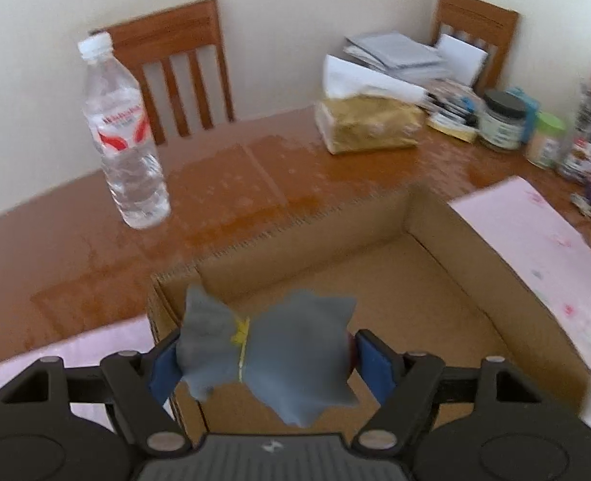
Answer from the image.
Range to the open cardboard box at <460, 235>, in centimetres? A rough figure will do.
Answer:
28 cm
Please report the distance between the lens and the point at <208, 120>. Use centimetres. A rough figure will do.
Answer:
110 cm
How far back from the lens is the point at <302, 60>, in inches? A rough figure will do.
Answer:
46 in
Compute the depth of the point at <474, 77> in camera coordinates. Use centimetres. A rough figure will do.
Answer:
109 cm
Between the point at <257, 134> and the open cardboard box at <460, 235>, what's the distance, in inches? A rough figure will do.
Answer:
14 in
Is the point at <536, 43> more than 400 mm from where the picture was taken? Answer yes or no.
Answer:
yes
